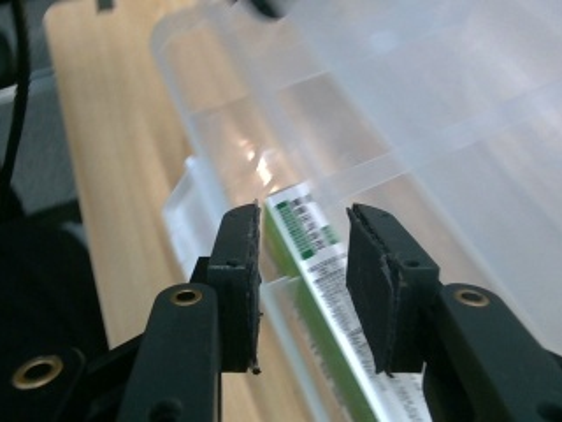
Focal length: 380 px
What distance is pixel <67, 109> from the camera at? Pixel <67, 109> is at a depth of 361 millimetres.
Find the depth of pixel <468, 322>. Pixel <468, 322> appears at a camera distance of 64 millimetres.
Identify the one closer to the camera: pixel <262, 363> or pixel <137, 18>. Of pixel <262, 363> and pixel <137, 18>, the shallower in depth is pixel <262, 363>.
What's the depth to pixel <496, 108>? The camera sees pixel <496, 108> at a depth of 381 millimetres.
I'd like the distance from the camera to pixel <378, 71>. The camera sees pixel <378, 71> at a depth of 402 millimetres.
